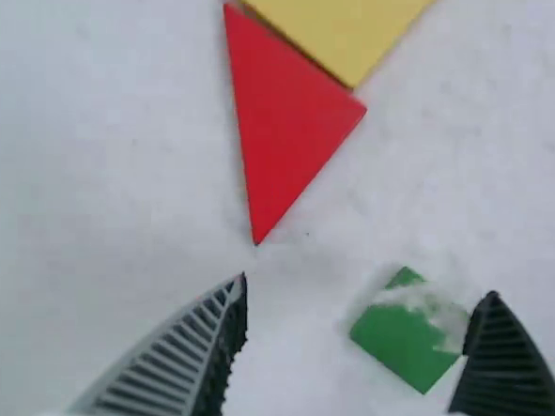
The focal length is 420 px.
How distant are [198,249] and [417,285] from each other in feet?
0.285

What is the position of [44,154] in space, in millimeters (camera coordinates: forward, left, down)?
(180, 99, -23)

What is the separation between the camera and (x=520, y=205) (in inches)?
6.13

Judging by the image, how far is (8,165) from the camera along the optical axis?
7.21 inches

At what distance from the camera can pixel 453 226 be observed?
159mm

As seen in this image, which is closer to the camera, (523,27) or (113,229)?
(523,27)

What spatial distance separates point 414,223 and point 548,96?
0.064m

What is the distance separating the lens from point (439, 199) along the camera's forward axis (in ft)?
0.522

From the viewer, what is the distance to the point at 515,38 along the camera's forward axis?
6.06 inches

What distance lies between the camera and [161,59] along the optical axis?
6.76 inches

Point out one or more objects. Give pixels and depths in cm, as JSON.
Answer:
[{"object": "green square", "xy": [405, 341], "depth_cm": 15.3}]

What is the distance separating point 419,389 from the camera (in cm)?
15.3

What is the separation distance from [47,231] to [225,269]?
0.080m

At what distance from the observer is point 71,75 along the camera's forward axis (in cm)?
17.7

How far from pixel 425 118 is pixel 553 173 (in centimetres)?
4.9

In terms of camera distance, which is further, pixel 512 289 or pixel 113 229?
pixel 113 229

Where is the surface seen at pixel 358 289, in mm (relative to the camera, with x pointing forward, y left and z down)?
(165, -31, 32)

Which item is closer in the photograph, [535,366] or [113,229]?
[535,366]
